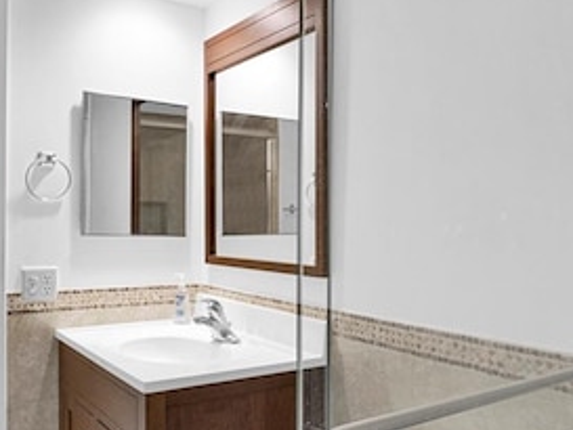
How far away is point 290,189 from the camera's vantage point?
5.58 feet

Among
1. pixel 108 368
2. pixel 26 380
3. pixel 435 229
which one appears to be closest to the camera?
pixel 435 229

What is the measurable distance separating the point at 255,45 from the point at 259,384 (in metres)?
1.17

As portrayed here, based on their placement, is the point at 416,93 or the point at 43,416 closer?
the point at 416,93

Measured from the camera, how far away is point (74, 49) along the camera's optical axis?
228 centimetres

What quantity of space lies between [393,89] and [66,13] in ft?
6.11

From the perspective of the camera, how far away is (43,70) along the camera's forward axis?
221cm

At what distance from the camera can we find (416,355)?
72 centimetres

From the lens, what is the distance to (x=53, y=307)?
220 centimetres

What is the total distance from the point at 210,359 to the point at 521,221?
1.48 metres

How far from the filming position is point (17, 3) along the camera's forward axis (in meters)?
2.17

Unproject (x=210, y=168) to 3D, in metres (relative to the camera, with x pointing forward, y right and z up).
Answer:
(2.47, -0.29, 0.18)

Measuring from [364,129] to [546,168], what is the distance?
0.78 feet

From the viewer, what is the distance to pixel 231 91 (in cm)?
235

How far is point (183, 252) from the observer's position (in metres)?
2.52

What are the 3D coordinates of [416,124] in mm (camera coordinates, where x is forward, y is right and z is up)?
(745, 151, 104)

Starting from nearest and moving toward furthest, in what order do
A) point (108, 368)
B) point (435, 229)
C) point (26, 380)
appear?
1. point (435, 229)
2. point (108, 368)
3. point (26, 380)

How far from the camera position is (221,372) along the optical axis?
166 cm

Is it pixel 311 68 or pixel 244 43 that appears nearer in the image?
pixel 311 68

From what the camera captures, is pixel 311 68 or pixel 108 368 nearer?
pixel 311 68

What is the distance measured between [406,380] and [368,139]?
28cm

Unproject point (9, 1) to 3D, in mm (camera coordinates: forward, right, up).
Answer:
(2155, -938, 722)

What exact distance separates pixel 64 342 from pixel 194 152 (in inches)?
34.4
